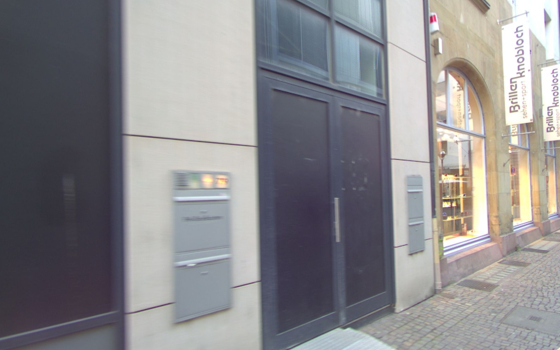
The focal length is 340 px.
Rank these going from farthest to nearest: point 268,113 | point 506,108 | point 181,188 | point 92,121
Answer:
point 506,108, point 268,113, point 181,188, point 92,121

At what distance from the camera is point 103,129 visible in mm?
2007

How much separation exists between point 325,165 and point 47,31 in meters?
2.27

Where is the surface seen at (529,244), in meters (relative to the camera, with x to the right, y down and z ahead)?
(6.10, 1.63, 8.21)

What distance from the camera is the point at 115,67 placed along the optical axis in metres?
2.05

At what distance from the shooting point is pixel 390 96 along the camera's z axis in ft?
13.3

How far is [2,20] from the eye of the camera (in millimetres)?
1721

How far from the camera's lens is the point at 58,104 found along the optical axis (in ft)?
6.14

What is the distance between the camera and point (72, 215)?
6.12 feet

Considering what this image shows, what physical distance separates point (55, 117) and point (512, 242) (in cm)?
853

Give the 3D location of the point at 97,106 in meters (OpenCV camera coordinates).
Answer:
(-1.03, -0.37, 1.99)

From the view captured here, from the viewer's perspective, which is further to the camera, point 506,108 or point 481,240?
point 506,108

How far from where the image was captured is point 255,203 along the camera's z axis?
266 cm

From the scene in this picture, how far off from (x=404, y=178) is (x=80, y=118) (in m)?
3.45

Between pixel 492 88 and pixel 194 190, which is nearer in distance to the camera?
pixel 194 190

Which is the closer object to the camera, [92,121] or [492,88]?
[92,121]

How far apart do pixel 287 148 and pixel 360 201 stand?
1.13 meters

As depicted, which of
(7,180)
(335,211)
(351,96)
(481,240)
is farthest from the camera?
(481,240)

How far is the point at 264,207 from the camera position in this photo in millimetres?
2728

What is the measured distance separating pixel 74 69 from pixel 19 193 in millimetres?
692

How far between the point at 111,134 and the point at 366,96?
2690mm

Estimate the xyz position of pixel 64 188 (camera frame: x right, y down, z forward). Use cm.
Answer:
(-114, 7, 186)

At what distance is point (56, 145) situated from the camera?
1849mm
